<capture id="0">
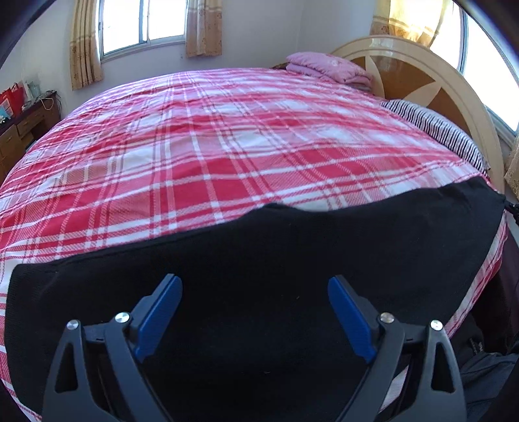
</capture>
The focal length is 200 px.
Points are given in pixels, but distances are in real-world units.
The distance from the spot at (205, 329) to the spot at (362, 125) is 0.517 meters.
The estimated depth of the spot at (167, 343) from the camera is 0.093 meters.
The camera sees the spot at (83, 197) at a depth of 0.165 meters.
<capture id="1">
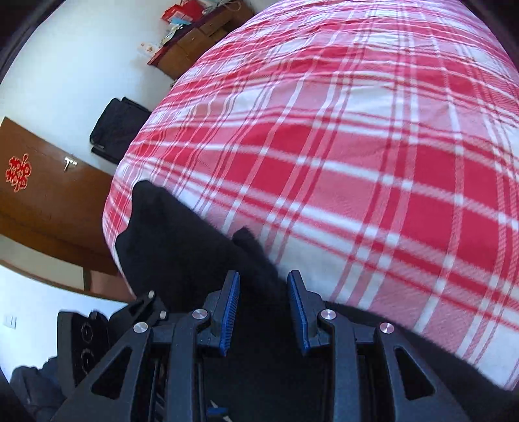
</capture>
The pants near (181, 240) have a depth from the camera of 0.185 meters.
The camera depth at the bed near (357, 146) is 0.129 meters.
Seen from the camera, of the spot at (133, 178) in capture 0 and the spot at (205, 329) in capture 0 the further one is the spot at (133, 178) in capture 0.
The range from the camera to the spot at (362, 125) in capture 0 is 0.397 meters.
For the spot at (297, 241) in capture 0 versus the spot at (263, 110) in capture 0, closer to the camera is the spot at (297, 241) in capture 0.
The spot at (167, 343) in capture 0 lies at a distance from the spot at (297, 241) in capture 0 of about 0.109 meters.
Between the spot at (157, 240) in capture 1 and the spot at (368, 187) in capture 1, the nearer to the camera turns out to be the spot at (368, 187) in capture 1.
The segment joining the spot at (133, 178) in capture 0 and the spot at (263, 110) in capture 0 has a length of 0.297 meters.
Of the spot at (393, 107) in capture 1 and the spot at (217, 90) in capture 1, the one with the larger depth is the spot at (217, 90) in capture 1.
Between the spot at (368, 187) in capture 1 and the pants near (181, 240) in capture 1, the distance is 0.168 meters.
